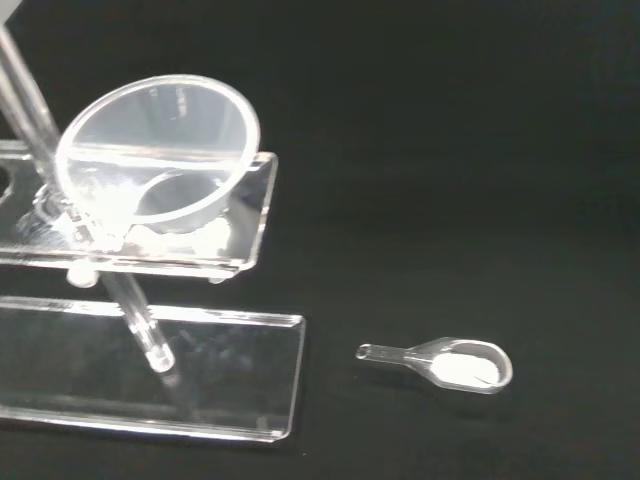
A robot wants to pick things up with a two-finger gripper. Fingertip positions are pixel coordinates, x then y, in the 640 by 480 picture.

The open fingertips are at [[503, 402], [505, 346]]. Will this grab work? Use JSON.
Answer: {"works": true}

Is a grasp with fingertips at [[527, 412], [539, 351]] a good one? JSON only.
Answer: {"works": false, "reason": "misses"}

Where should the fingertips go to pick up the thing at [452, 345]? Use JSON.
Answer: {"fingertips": [[457, 390], [472, 331]]}

